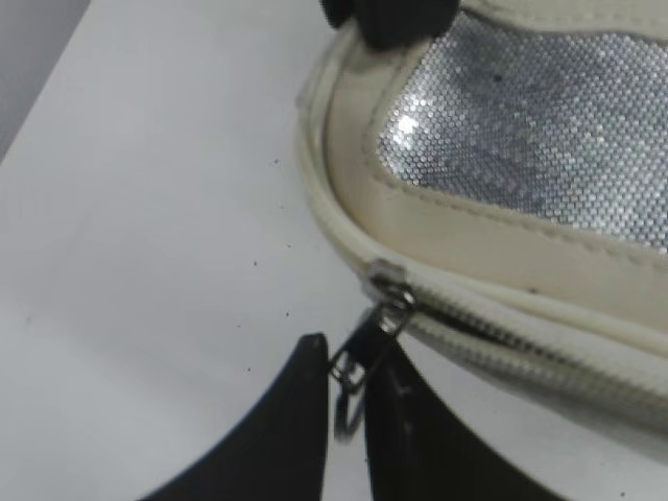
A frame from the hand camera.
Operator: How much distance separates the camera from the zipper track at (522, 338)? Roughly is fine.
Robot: 9 centimetres or so.
